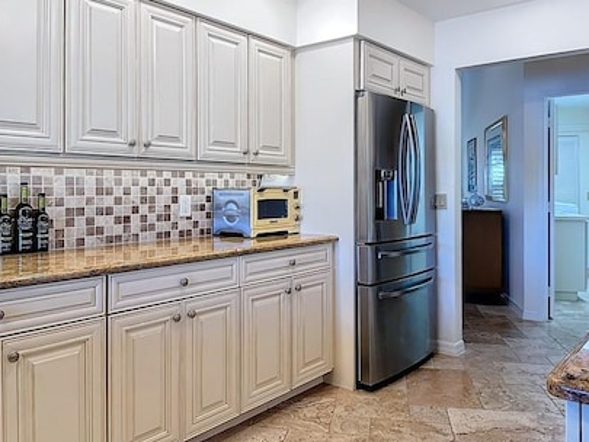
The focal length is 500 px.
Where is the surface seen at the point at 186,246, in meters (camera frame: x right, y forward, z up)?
(-0.54, 2.52, -0.12)

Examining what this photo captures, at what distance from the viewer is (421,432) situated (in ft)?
8.46

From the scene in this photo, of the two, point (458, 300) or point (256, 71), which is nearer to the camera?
point (256, 71)

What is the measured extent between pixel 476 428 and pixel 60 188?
2.37 meters

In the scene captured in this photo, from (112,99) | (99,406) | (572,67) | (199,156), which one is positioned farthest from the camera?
(572,67)

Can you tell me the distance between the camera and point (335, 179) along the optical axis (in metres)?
3.10

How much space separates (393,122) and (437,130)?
71 cm

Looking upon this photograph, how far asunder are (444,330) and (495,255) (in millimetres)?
1800

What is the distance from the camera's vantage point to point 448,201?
3.63 m

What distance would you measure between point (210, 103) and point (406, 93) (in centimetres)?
146

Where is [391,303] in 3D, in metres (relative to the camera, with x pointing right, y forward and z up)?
(0.61, 3.17, -0.51)

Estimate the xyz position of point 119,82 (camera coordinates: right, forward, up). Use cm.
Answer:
(-82, 231, 66)

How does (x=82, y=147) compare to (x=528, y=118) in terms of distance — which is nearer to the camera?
(x=82, y=147)

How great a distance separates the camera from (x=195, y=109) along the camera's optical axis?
2.66 m

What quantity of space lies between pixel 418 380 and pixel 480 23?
2473 millimetres

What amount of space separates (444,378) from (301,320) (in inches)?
43.1

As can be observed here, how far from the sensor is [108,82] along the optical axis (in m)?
2.27

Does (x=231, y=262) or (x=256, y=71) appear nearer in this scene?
(x=231, y=262)

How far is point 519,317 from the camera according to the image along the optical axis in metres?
4.76

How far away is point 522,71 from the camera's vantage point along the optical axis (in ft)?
15.4

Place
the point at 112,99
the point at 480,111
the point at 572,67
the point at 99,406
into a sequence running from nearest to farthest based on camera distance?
the point at 99,406 < the point at 112,99 < the point at 572,67 < the point at 480,111

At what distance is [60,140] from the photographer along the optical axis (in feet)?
6.96

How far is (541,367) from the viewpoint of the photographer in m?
3.48
